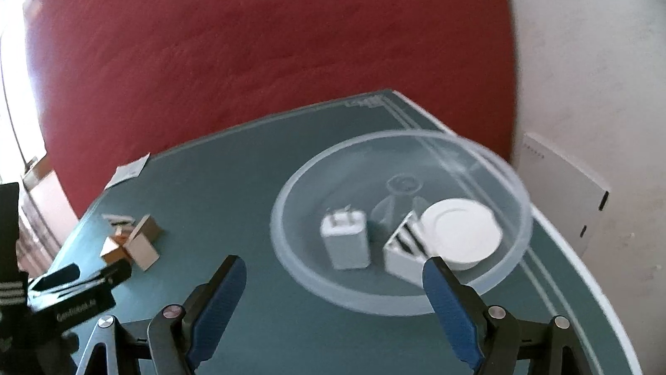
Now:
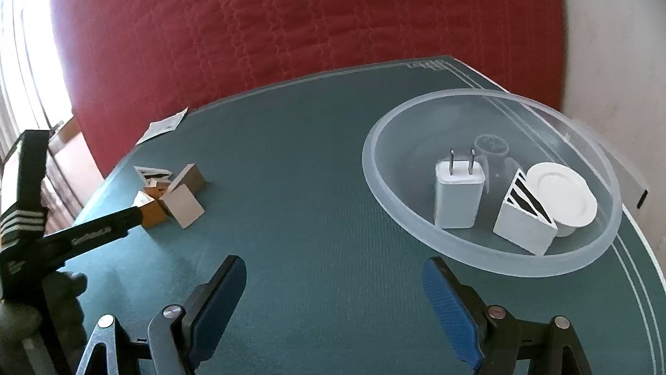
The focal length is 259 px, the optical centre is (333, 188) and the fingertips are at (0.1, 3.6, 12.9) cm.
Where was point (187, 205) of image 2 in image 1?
[146, 251]
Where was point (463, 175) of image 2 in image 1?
[344, 226]
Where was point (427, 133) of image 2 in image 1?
[342, 179]
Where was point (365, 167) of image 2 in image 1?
[272, 224]
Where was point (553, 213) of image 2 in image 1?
[444, 251]
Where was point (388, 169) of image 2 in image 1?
[295, 222]
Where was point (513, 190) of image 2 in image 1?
[398, 234]
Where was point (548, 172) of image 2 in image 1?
[448, 209]
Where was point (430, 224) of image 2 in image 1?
[316, 275]
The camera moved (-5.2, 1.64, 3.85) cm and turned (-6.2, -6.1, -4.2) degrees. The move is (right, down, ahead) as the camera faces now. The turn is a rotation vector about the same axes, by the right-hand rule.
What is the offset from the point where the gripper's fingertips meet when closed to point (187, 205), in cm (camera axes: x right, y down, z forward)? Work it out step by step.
In image 1: (146, 251)
Lens distortion: too large to triangulate
Depth by eye ≈ 23.1 cm
Right of the camera ≈ -14.7 cm
Down from the camera ≈ 1.6 cm
Offset = (right, down, depth) - fingertips = (-14.7, 1.6, 23.1) - (0.1, 3.6, 12.9) = (-14.8, -2.0, 10.2) cm
Between the fingers? no
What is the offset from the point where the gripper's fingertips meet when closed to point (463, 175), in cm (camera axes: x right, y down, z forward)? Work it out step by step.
In image 1: (344, 226)
Lens distortion: too large to triangulate
Depth by eye ≈ 13.9 cm
Right of the camera ≈ 7.7 cm
Down from the camera ≈ -0.8 cm
Offset = (right, down, depth) - fingertips = (7.7, -0.8, 13.9) - (0.1, 3.6, 12.9) = (7.6, -4.4, 1.0) cm
Between the fingers? no
